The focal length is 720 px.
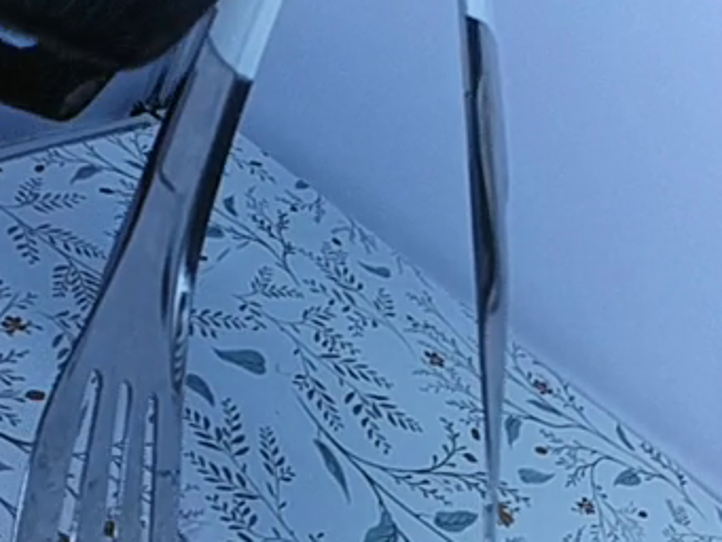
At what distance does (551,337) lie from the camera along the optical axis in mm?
561

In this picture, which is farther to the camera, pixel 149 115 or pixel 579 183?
pixel 149 115

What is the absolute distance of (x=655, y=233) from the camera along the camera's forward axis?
50.0 centimetres

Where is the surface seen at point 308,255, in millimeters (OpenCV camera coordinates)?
(-38, -11, 521)

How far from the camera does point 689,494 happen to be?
1.601ft

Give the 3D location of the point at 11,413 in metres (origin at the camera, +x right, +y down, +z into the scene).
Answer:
(-0.166, 0.063, 0.308)

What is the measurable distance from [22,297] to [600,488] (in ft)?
1.250

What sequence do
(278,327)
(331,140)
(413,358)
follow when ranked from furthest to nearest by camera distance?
(331,140)
(413,358)
(278,327)

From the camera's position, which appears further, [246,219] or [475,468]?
[246,219]

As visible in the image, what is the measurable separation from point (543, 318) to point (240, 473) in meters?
0.306

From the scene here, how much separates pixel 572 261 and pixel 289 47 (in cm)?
29.8

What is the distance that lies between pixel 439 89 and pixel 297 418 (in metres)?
0.289

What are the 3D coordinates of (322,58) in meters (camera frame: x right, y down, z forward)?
(-0.035, -0.177, 0.587)

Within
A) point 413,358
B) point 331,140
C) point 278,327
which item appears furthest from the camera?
point 331,140

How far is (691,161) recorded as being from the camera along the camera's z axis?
0.472m

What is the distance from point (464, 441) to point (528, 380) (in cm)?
10.7

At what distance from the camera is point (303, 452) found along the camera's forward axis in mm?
371

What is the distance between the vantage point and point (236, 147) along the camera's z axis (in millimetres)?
604

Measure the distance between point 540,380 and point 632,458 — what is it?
0.092 meters

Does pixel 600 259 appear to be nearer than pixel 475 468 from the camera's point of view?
No

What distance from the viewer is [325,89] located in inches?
23.43

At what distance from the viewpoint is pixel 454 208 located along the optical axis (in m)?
0.571

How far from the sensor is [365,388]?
43.4cm
